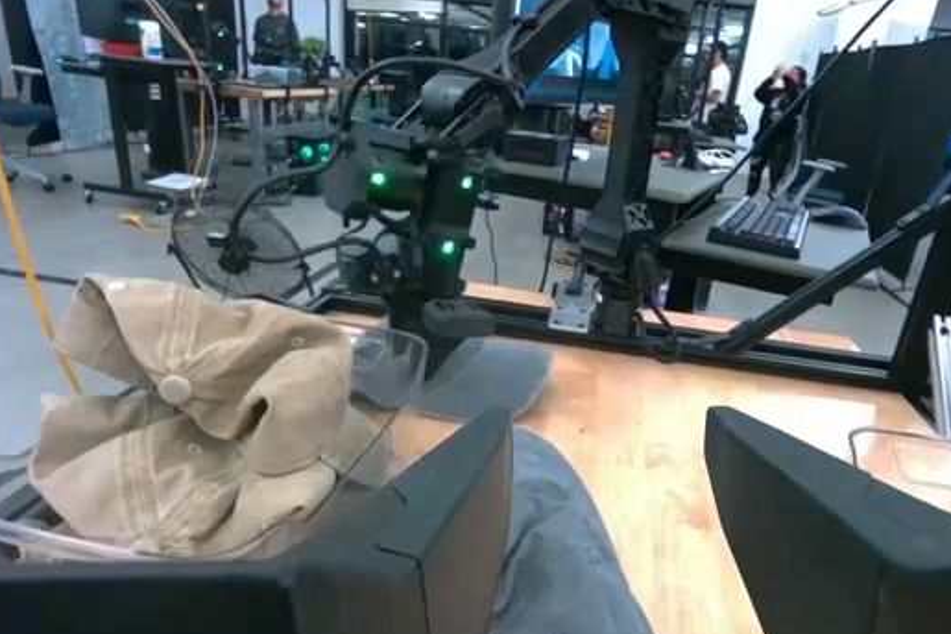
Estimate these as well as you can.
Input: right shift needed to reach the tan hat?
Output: No
